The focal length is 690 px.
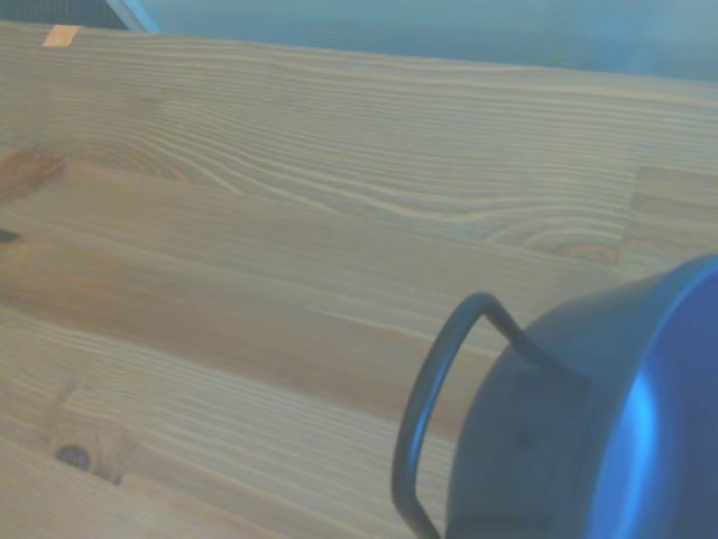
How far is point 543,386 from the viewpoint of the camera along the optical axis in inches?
5.98

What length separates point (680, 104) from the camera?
0.272 meters

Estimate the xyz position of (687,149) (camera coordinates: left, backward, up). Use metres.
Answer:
(-0.125, -0.264, 0.047)

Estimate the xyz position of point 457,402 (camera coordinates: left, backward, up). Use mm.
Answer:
(-37, -254, -48)

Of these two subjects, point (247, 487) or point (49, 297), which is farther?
point (49, 297)

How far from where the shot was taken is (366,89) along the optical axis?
0.321 meters

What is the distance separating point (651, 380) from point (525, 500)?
3.94 inches

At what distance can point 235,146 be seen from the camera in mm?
333

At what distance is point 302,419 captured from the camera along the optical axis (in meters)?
0.270

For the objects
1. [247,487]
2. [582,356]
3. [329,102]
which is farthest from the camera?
[329,102]

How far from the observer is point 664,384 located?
0.218 metres

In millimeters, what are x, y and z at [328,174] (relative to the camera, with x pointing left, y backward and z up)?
(13, -310, 45)

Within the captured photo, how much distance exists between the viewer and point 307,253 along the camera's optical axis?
0.298 m

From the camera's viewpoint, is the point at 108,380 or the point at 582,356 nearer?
the point at 582,356

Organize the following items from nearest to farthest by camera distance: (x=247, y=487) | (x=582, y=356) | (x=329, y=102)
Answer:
1. (x=582, y=356)
2. (x=247, y=487)
3. (x=329, y=102)

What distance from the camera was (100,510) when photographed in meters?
0.281

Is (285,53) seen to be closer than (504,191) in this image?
No

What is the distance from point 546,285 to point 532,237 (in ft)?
0.069

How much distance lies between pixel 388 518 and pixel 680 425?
10.2 centimetres

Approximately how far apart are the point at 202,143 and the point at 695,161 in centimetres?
21.8

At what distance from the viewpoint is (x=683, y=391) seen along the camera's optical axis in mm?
217

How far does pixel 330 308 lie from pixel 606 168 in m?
0.122

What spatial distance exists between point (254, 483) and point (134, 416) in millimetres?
64
